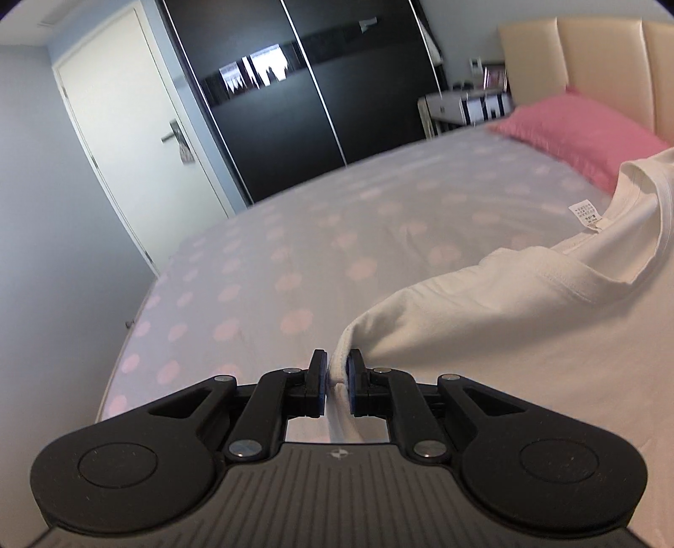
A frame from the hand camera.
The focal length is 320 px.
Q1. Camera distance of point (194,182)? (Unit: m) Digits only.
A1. 2.12

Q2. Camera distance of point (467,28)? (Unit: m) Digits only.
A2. 1.46

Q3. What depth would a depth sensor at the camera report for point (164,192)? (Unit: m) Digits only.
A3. 2.09

